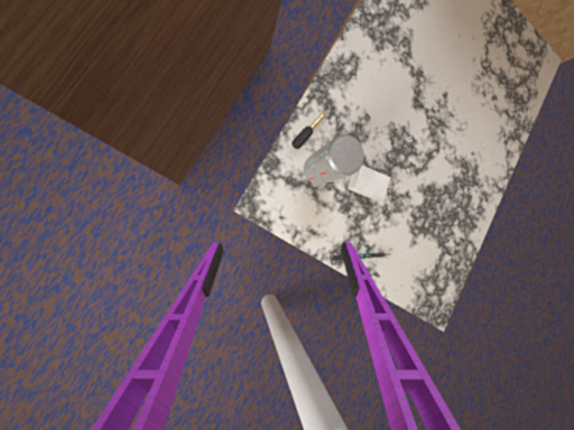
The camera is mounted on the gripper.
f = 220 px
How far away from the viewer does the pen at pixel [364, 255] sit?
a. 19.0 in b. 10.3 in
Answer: a
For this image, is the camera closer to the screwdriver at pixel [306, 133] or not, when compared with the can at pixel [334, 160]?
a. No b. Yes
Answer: a
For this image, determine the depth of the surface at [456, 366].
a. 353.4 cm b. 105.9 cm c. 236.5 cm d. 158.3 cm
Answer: d
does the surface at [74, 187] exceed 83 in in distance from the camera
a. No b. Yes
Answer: a
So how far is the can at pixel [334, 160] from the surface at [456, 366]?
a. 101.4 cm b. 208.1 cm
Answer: b
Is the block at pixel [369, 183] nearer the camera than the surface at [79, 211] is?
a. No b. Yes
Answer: b
